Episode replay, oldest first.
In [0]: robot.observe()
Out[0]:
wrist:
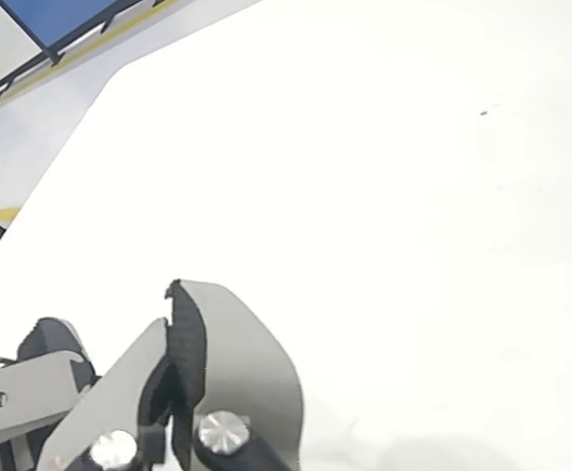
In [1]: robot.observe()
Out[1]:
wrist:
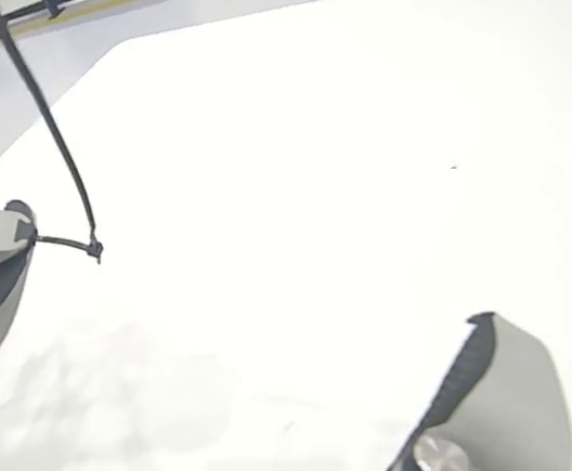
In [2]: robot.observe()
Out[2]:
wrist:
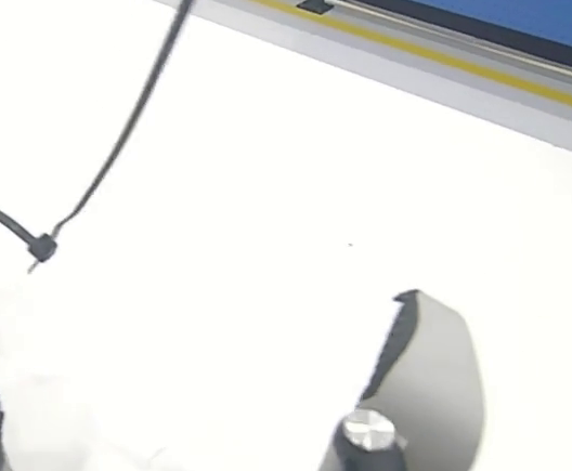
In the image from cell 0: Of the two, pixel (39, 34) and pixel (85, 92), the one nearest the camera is pixel (85, 92).
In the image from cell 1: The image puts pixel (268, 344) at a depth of 26.6 cm.
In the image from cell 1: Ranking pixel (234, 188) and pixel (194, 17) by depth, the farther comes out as pixel (194, 17).
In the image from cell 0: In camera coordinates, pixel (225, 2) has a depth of 241.4 cm.
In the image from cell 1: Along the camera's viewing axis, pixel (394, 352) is 24.1 cm out.
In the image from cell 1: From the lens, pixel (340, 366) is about 24.4 cm away.
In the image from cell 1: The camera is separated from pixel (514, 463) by 8.3 cm.
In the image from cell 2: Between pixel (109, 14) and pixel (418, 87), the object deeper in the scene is pixel (418, 87).
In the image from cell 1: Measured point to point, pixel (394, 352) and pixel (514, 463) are 16.0 cm apart.
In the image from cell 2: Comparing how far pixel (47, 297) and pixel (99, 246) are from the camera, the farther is pixel (99, 246).
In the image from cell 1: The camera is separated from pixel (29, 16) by 383.2 cm.
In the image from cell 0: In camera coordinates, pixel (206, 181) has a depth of 40.9 cm.
